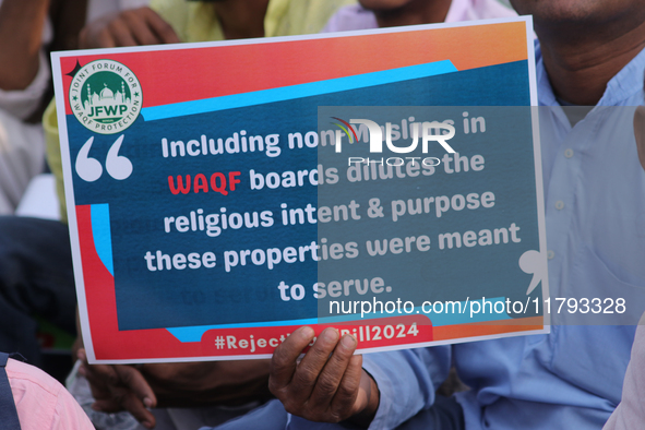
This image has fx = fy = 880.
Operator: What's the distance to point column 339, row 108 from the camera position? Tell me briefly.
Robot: Close to 81.1 centimeters.
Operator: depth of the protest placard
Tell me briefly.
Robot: Roughly 81.6 centimeters from the viewpoint.
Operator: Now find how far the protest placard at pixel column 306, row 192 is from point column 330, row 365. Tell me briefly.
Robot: Best guess: 16.3 centimeters.
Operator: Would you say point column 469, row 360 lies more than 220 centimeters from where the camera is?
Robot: no
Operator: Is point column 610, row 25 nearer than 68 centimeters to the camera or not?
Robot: no
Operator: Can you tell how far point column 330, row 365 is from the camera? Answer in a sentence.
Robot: It's about 82.3 centimeters away.
